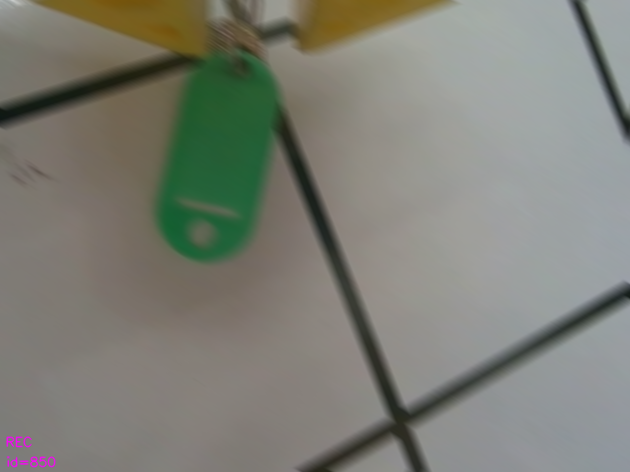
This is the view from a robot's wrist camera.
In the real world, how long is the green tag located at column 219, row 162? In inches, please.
about 1.9 inches

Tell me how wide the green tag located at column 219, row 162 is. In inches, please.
about 0.9 inches

